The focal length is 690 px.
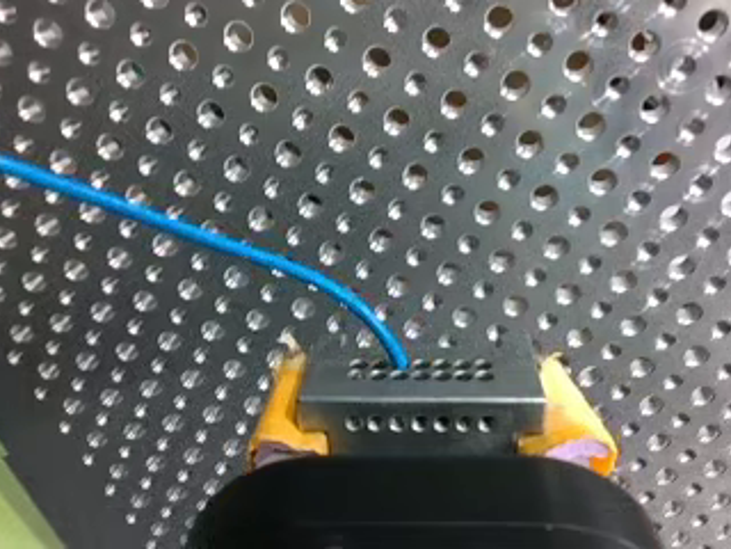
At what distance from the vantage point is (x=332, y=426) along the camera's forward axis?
11.4 centimetres

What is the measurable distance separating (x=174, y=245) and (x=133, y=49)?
0.072m

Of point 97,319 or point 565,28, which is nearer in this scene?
point 565,28

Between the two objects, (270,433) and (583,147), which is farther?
(583,147)

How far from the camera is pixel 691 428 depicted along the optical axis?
27.3 centimetres

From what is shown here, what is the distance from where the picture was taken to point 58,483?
0.339 meters

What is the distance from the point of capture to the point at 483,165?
0.765 ft

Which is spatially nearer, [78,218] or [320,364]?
[320,364]

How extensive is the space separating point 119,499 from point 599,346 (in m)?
0.238

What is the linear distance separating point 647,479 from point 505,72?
0.185 metres

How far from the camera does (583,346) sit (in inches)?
10.30

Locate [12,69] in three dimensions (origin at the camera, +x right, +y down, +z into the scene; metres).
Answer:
(-0.118, -0.068, 0.241)

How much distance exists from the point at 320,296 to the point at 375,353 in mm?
144

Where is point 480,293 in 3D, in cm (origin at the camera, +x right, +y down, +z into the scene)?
(4.4, 0.7, 25.8)

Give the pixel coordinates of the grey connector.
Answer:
(421, 401)

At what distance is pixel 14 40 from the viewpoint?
236 millimetres

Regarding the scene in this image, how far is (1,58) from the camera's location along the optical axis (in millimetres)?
241

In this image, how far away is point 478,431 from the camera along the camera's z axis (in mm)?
112

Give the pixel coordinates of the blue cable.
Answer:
[154,223]
